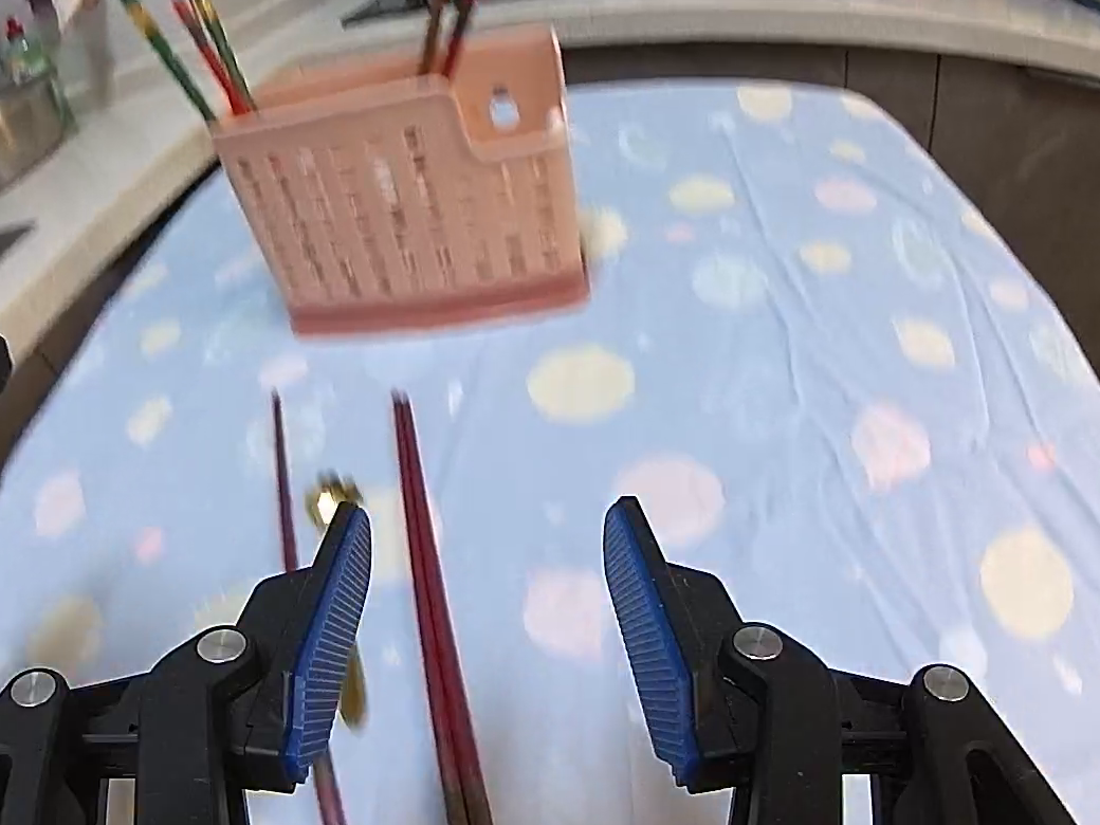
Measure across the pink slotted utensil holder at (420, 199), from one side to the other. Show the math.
Real size ≈ 15.9 cm
Opposite edges: (380, 56), (424, 329)
Size in pixels = sqrt((424 - 380)^2 + (329 - 56)^2) = 277 px
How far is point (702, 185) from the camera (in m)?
0.444
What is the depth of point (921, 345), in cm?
29.8
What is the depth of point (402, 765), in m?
0.204
